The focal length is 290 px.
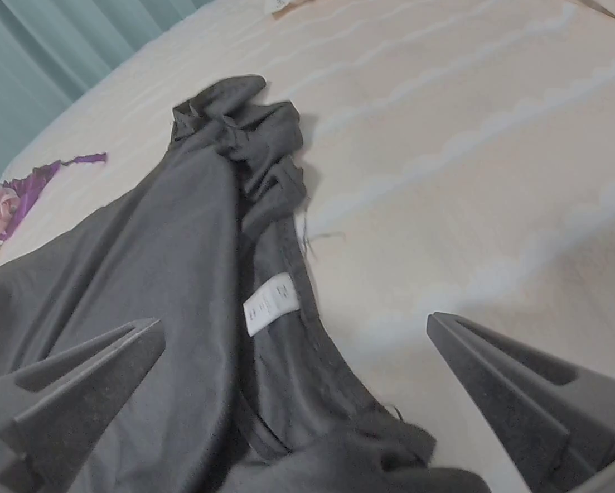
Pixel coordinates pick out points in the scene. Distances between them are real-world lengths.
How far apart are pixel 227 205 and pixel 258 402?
0.391ft

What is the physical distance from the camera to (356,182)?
0.587 feet

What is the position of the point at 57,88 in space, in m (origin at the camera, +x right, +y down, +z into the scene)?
(-1.396, -0.794, 1.089)

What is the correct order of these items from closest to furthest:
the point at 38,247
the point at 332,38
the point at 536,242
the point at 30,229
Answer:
the point at 536,242
the point at 332,38
the point at 38,247
the point at 30,229

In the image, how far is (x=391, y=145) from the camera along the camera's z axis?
0.181 metres

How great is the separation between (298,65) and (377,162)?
0.597 ft

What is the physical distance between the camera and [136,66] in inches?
26.80

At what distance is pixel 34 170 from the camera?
19.20 inches

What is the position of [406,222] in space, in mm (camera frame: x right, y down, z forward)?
(54, -12, 154)

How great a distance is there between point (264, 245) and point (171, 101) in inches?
13.60

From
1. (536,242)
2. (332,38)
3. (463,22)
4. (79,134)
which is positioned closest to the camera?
(536,242)

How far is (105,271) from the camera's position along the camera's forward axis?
213mm

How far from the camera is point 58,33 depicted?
87.9cm

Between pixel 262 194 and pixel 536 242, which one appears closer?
pixel 536 242

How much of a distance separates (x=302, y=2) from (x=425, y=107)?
37.5 centimetres

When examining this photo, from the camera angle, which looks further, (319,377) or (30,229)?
(30,229)

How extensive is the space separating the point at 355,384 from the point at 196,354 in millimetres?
86

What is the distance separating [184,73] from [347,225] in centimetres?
45.6

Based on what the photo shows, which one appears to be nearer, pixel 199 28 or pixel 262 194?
pixel 262 194

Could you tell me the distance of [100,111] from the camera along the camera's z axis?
0.575 metres

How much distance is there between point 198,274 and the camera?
0.175m

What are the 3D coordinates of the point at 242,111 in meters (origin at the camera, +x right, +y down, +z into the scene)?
(-0.059, -0.120, 0.236)

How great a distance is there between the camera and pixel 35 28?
808 millimetres
